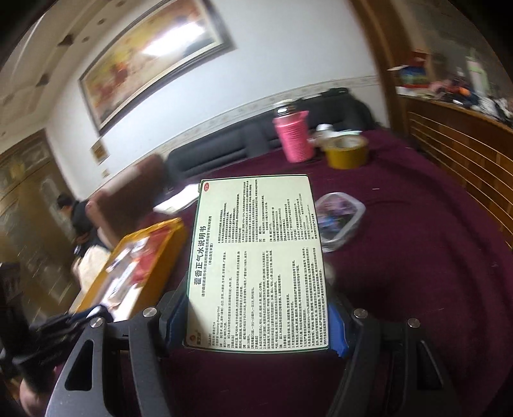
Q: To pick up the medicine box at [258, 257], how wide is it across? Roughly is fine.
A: around 69 mm
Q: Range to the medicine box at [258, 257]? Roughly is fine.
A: around 98 mm
